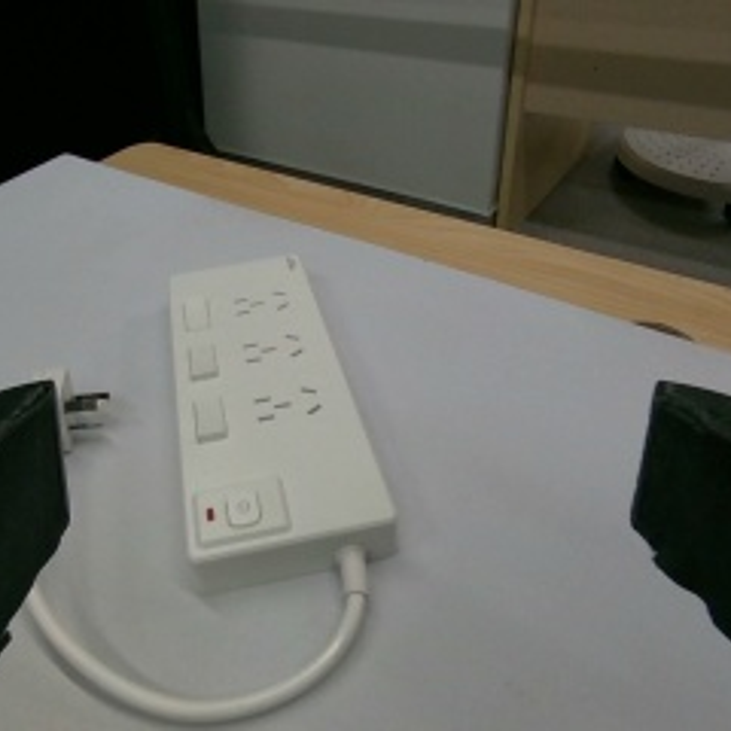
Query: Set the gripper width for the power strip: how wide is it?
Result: around 8.0 cm
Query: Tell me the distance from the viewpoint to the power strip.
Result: around 28.5 cm
